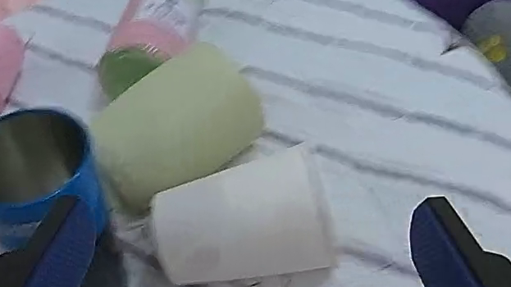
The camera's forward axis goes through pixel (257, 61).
Input: where is the white paper cup relative to the camera? answer as x, y, z in m, using x right, y down, z forward.
Output: (0.003, 0.069, 0.233)
